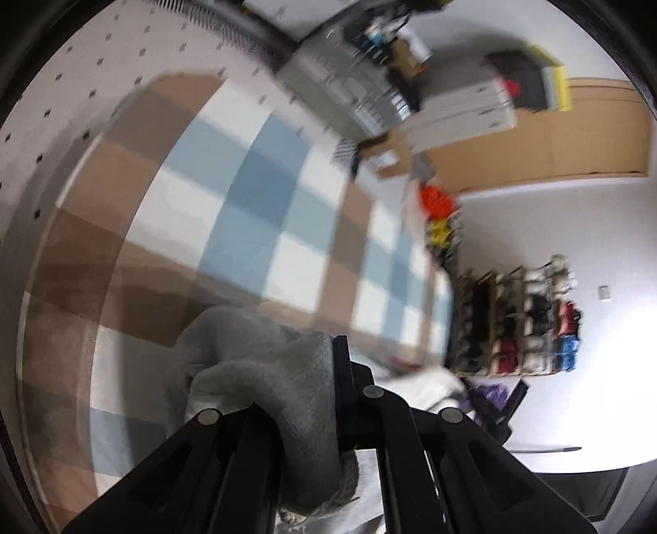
For the log: distance between the spot at pixel (531,206) and the spot at pixel (373,139)? (in m)
Approximately 1.397 meters
For the log: distance between the spot at pixel (377,295) and the spot at pixel (308,124)? (in m)
Approximately 0.800 meters
For the log: distance between the spot at pixel (506,215) and the spot at pixel (152,362)? (in m)
Approximately 2.134 meters
Pick the nearer of the spot at pixel (308,124) and the spot at pixel (506,215).
The spot at pixel (308,124)
